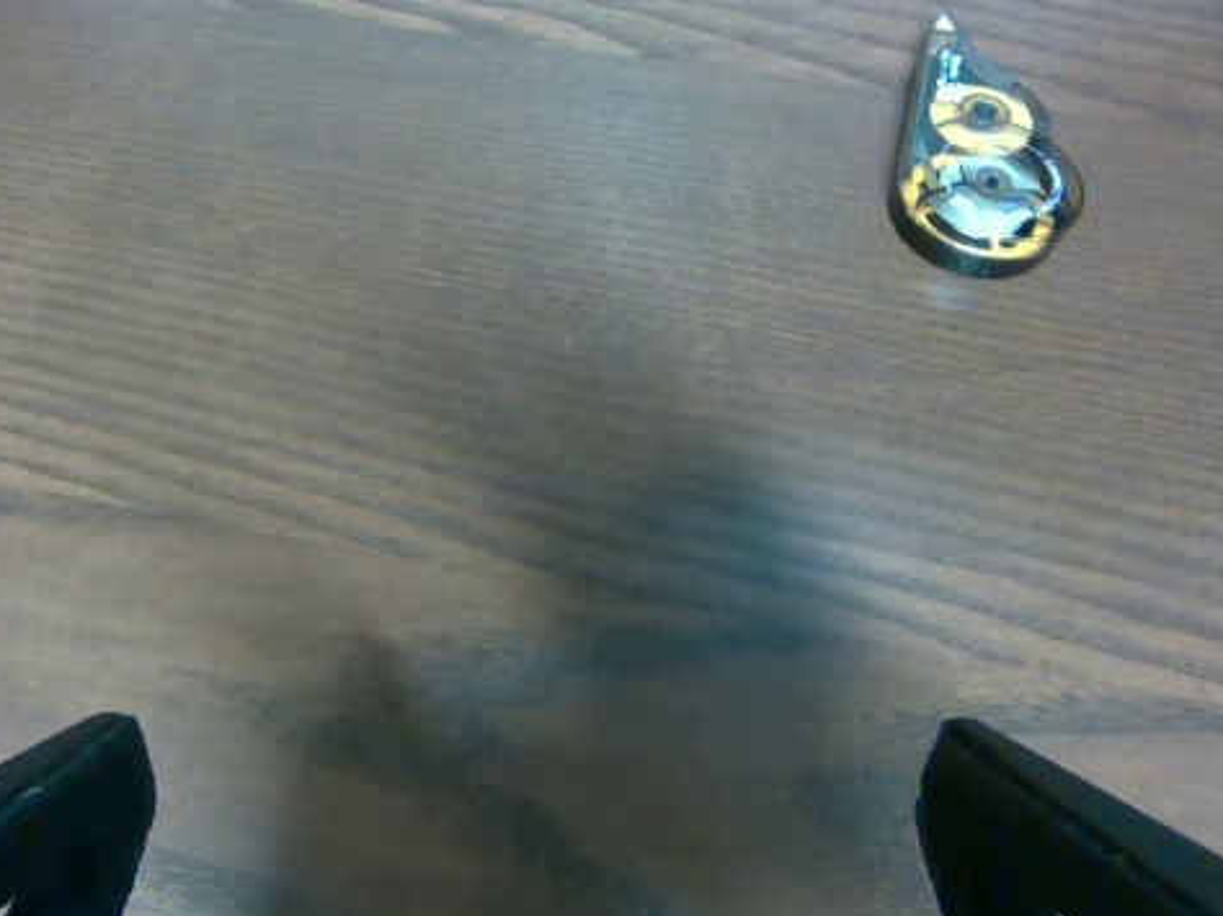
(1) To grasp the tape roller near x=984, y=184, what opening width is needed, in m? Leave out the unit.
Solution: 0.056
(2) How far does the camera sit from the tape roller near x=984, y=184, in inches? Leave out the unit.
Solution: 8.9
